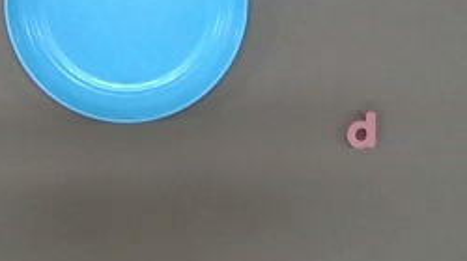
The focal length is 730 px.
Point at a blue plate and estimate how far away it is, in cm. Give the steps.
Position in the image: (127, 0)
Endpoints: (4, 2), (249, 2)
Size in the image = 249 - 4 = 245 px
Real size ≈ 20.0 cm
Depth = focal length × real size / size in the image = 730 × 20.0 / 245 = 59.6 cm
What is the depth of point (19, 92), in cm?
62.3
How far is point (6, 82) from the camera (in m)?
0.62
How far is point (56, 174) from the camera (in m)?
0.63
